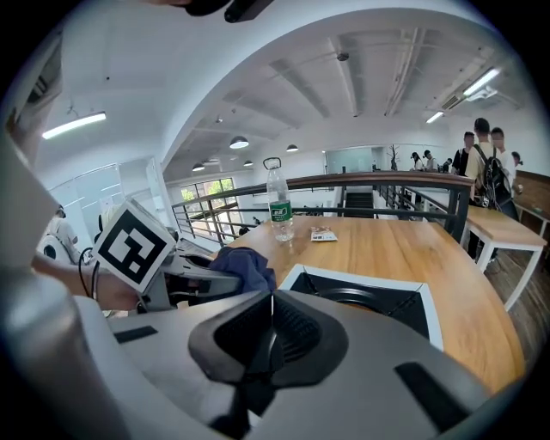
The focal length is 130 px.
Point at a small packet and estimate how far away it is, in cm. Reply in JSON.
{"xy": [320, 234], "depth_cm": 49.3}
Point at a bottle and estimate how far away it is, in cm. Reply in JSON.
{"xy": [278, 188], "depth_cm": 47.3}
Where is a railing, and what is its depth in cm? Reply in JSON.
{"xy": [392, 184], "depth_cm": 54.8}
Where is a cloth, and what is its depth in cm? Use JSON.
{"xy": [245, 263], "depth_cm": 18.8}
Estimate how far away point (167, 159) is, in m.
2.242
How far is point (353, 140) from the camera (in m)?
4.013
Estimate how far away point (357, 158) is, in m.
4.385
